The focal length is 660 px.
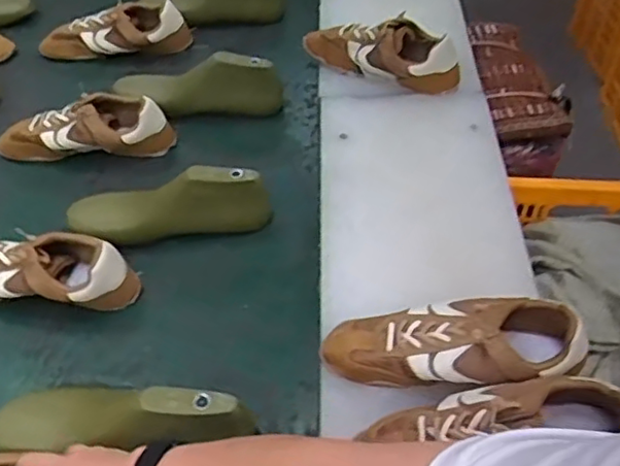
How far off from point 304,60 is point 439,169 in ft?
1.036

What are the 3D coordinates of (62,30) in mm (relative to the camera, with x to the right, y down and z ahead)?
(-427, -349, 1132)

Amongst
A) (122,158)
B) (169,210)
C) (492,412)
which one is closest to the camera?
(492,412)

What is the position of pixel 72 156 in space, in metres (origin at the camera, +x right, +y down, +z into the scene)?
(-0.343, -0.111, 0.950)

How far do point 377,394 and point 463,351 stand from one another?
104 mm

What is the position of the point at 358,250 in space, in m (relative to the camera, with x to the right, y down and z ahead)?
(0.061, 0.021, 0.822)

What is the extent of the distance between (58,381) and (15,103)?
55.0 cm

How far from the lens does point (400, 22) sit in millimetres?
972

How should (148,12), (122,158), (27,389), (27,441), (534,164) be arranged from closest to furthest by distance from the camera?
(27,441), (27,389), (122,158), (148,12), (534,164)

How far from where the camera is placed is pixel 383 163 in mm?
887

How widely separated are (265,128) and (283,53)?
0.158 m

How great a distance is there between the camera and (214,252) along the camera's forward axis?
84.0 centimetres

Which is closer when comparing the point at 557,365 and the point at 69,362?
the point at 557,365

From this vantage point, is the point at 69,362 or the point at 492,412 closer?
the point at 492,412

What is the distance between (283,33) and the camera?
1256 millimetres

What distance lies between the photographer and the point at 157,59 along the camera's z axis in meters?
1.129

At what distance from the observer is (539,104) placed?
121.3cm

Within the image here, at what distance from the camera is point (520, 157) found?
123.5 cm

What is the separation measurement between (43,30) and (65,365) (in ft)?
2.398

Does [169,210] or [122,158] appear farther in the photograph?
[122,158]

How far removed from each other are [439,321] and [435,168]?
341 millimetres

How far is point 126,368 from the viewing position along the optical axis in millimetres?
746

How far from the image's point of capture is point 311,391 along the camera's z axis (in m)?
0.719
